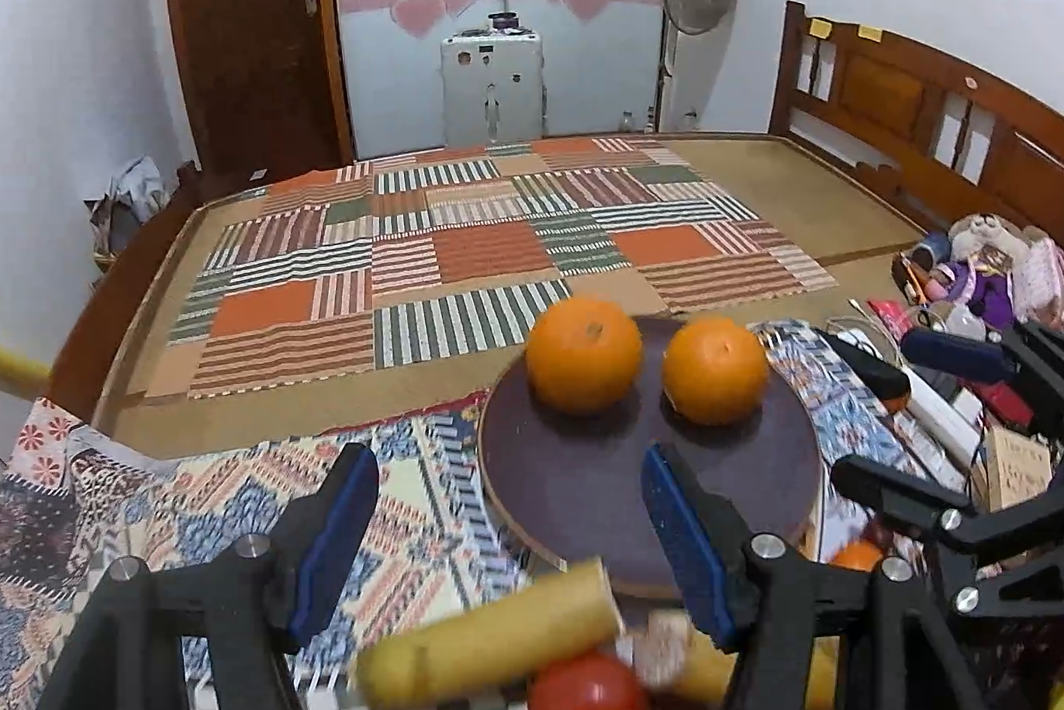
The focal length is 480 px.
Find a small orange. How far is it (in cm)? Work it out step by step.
Location: (582, 351)
Endpoints: (568, 413), (596, 298)
Size in the image = √((596 - 568)² + (413 - 298)²) = 118 px
Real size ≈ 6.8 cm
Depth = focal length × real size / size in the image = 480 × 6.8 / 118 = 27.7 cm
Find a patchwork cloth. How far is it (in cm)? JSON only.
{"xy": [401, 260], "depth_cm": 79.2}
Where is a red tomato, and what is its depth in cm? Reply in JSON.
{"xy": [586, 704], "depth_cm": 12.8}
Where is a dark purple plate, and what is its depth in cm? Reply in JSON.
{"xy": [560, 477], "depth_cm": 24.5}
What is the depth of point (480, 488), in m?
0.255
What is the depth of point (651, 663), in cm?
14.1
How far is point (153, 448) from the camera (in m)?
0.479
